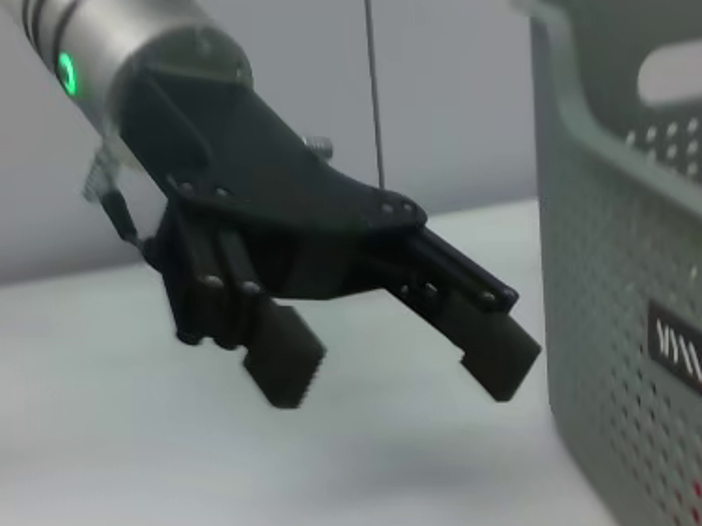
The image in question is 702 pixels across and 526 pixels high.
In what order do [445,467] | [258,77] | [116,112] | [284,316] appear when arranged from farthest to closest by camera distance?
[258,77] > [445,467] > [116,112] > [284,316]

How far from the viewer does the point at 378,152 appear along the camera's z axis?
2.573 feet

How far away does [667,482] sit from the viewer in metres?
0.39

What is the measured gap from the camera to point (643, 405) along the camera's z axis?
0.39 metres

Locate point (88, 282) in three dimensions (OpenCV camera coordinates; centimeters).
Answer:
(-16.9, 1.3, 72.1)

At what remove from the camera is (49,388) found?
590 mm

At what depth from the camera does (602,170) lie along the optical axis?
1.295 ft

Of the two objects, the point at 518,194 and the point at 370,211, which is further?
the point at 518,194

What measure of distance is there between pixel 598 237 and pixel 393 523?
0.463 feet

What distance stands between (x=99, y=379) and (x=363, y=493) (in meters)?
0.18

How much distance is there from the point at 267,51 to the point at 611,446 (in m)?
0.40

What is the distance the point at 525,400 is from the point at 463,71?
307 millimetres

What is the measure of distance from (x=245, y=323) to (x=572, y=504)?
0.18 m

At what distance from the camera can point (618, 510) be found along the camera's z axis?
43.8 cm

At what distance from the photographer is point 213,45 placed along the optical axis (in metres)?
0.43

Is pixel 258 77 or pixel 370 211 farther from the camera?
pixel 258 77

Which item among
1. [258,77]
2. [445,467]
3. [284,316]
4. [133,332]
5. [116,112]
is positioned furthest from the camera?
[258,77]

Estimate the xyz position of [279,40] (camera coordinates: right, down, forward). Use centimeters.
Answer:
(-4.7, -14.6, 74.1)

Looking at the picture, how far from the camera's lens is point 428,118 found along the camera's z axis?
0.78 m

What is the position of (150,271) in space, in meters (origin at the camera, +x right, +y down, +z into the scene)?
(-0.130, 0.005, 0.726)

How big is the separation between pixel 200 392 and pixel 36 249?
9.59 inches

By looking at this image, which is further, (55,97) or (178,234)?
(55,97)

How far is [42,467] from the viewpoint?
1.696ft
